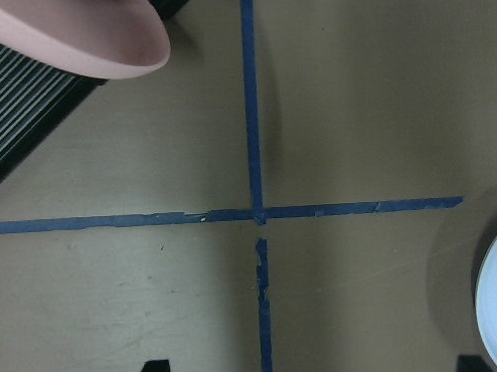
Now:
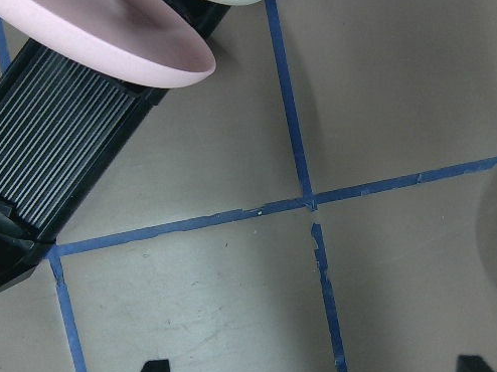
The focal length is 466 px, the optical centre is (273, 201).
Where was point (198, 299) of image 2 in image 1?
[123, 301]
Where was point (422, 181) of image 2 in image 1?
[380, 210]
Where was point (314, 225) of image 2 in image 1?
[260, 240]
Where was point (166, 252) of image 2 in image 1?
[94, 248]
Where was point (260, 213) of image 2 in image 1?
[203, 220]
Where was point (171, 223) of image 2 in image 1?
[103, 217]
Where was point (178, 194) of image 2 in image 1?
[115, 187]
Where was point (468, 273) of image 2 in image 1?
[411, 311]
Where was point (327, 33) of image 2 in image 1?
[304, 36]
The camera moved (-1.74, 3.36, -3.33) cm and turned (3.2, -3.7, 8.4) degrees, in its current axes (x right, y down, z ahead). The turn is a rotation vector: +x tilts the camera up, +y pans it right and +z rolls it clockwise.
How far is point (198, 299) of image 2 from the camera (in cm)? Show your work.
Same point in image 1: (123, 301)
Lens distortion: small
With the camera's turn undone = (123, 301) rotated by (-3.2, 3.7, -8.4) degrees = (171, 345)
Disparity in y = 345 - 299 = 46 px
Pixels from centre = 345 - 201 = 144 px
Depth = (focal length * move down - pixels from centre * move ahead) / disparity = (466 * 3.36 - 144 * (-3.33)) / 46 = (1565.76 - (-479.52)) / 46 = 2045.28 / 46 = 44.5 cm
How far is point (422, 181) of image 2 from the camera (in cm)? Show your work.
Same point in image 1: (380, 210)
Lens distortion: small
With the camera's turn undone = (380, 210) rotated by (-3.2, 3.7, -8.4) degrees = (414, 218)
Disparity in y = 218 - 181 = 37 px
Pixels from centre = 218 - 201 = 17 px
Depth = (focal length * move down - pixels from centre * move ahead) / disparity = (466 * 3.36 - 17 * (-3.33)) / 37 = (1565.76 - (-56.61)) / 37 = 1622.37 / 37 = 43.8 cm
